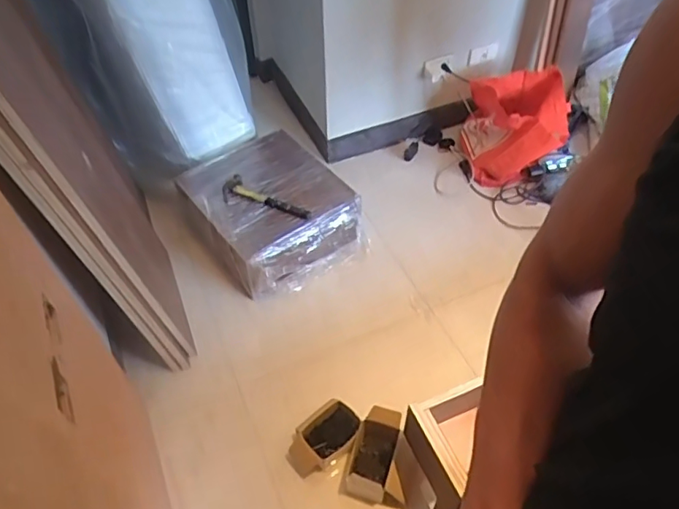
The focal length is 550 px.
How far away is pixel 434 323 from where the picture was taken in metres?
1.699

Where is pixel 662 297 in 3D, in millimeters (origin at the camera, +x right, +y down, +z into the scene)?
(144, 19, 248)

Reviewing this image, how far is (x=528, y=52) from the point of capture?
1.825 metres

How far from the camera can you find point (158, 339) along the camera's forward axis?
1.431 m

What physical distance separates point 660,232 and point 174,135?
193.6 centimetres

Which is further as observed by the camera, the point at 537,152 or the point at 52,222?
the point at 537,152

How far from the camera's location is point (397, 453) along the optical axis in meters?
1.322

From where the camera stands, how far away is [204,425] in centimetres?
151.8

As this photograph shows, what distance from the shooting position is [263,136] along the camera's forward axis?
186.5 cm

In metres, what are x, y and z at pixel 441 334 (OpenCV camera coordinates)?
(0.311, 0.244, 1.692)

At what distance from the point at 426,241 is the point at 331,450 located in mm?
797

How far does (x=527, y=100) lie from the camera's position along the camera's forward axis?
1.795 metres

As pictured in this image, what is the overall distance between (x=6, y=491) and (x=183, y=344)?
3.333 ft

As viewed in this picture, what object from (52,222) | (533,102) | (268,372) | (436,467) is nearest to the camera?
(52,222)

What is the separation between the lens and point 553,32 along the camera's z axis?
1.683 meters

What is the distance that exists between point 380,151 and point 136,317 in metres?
1.087

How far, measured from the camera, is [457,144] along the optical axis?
78.40 inches

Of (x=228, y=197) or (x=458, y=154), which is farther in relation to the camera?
(x=458, y=154)

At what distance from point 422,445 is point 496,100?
108.5 cm

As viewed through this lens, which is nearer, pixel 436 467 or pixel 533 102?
pixel 436 467

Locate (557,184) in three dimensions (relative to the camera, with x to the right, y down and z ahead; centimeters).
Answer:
(73.1, -23.6, 185.9)

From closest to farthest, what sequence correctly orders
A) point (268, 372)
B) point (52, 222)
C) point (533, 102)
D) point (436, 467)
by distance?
point (52, 222), point (436, 467), point (268, 372), point (533, 102)

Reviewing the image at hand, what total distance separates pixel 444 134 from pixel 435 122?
0.053m
